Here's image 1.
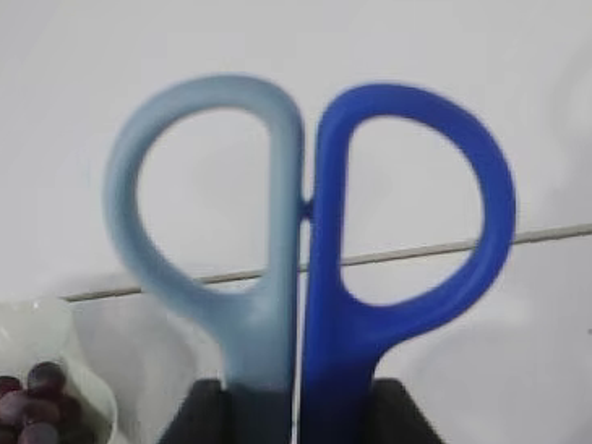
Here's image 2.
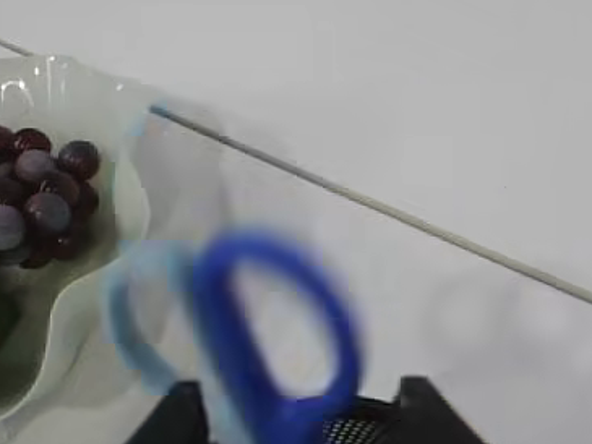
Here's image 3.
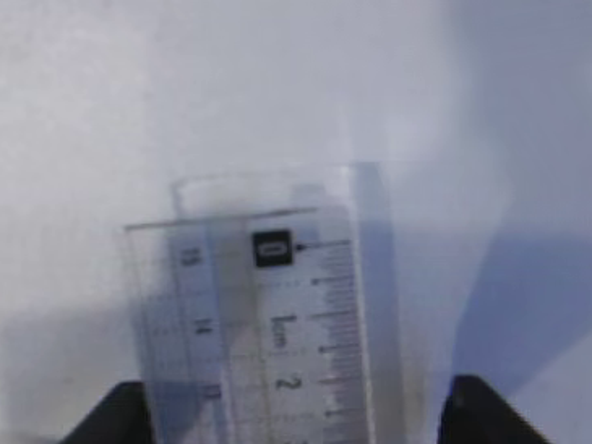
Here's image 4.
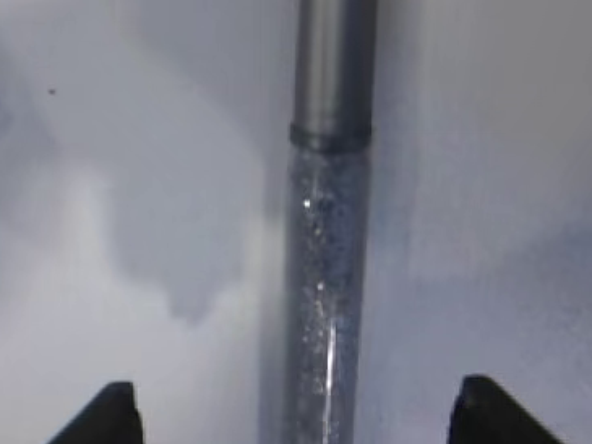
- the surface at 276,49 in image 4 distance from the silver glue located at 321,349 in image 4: 0.053 meters
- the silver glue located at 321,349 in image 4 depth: 0.141 meters
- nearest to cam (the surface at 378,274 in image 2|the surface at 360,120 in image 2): the surface at 378,274 in image 2
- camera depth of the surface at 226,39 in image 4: 0.132 meters
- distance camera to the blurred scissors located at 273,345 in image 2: 0.313 meters
